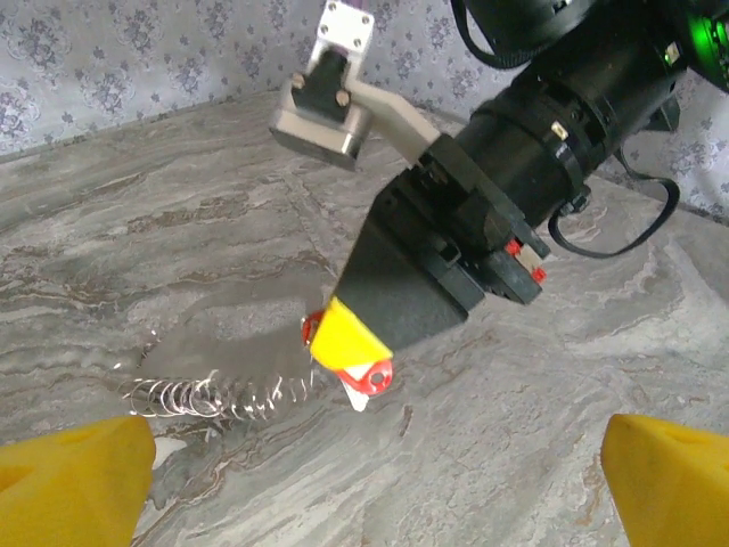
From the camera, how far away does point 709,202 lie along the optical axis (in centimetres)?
59.4

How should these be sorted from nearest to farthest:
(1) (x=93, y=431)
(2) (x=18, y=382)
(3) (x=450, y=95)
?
1. (1) (x=93, y=431)
2. (2) (x=18, y=382)
3. (3) (x=450, y=95)

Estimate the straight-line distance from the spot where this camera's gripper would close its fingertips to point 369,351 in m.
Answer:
0.09

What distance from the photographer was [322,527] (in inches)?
9.36

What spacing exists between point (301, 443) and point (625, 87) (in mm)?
249

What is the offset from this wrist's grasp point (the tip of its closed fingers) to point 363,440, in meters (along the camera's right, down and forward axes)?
(-0.005, 0.068, 0.185)

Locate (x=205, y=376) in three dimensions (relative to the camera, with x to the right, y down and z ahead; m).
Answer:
(-0.111, 0.069, 0.301)

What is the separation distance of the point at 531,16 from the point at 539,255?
0.298 ft

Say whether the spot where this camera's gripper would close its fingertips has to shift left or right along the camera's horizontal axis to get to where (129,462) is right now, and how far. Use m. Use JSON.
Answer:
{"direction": "left", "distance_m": 0.048}

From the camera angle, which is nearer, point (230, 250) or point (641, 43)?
point (641, 43)

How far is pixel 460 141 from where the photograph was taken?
0.627ft

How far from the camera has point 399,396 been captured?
30.4 cm

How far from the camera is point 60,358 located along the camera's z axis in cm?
30.1

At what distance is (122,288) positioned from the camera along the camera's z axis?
354mm

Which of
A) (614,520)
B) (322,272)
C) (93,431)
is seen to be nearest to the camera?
(93,431)

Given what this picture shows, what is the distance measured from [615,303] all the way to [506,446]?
0.20 m

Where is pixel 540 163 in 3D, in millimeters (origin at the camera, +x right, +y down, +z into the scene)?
(69, -45, 180)

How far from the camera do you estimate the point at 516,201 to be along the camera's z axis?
0.18 m

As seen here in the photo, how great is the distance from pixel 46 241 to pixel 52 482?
1.331 ft

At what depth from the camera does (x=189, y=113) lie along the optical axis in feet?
2.03

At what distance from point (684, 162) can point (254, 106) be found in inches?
23.69

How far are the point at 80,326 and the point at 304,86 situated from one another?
0.26m

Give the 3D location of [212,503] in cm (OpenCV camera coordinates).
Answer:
(-8.6, 12.5, 24.1)

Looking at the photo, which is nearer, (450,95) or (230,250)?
(230,250)

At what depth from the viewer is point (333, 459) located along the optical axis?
0.873 feet

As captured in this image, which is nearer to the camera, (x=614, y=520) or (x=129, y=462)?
(x=129, y=462)

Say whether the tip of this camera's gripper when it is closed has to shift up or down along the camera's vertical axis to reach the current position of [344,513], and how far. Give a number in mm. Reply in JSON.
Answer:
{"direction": "down", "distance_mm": 96}
